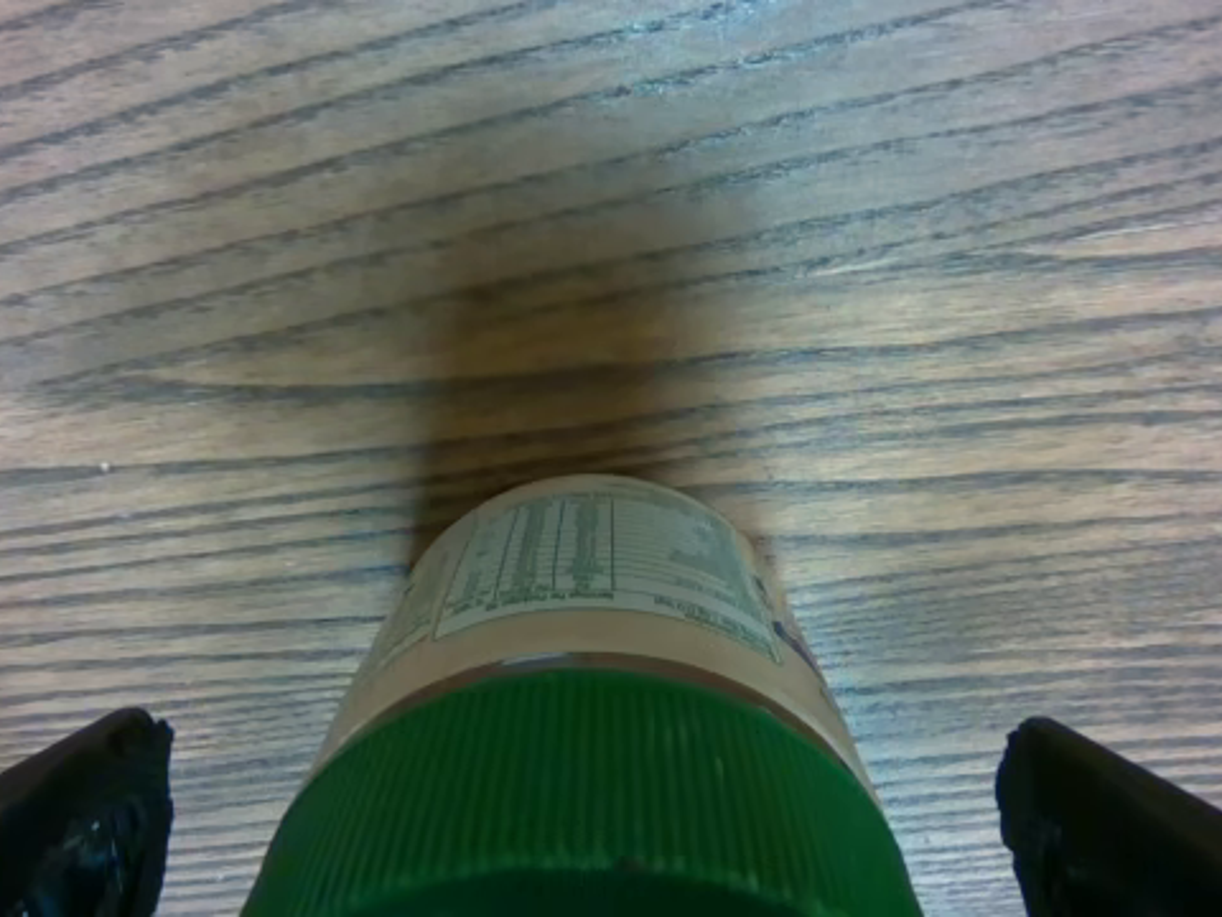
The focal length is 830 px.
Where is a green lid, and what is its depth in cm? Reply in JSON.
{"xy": [576, 790], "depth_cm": 6.5}
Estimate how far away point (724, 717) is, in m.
0.07
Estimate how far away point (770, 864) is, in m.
0.06
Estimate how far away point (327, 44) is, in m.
0.12
